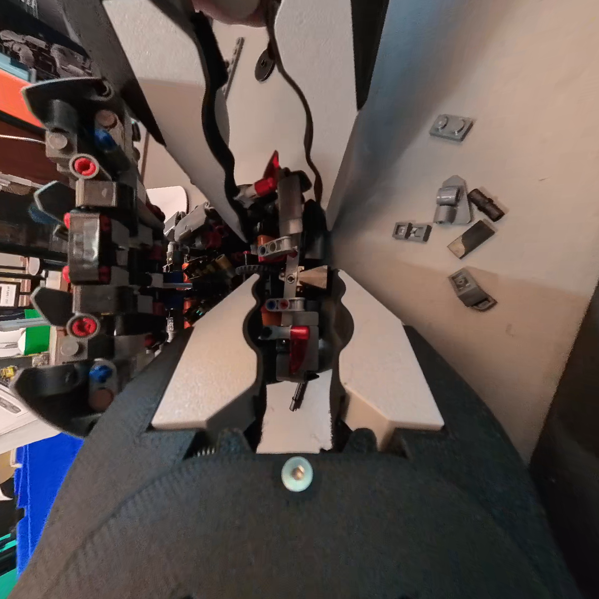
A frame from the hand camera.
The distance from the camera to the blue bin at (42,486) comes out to 0.347 m.
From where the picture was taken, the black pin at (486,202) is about 0.104 m away.
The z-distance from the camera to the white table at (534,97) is 0.099 m.
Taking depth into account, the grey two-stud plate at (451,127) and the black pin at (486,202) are 0.042 m apart.
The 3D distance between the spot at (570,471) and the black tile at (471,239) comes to 0.086 m.
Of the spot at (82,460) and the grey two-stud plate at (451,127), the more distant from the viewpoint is the grey two-stud plate at (451,127).
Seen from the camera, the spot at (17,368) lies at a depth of 1.377 m.
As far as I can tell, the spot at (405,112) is 0.133 m from the camera.
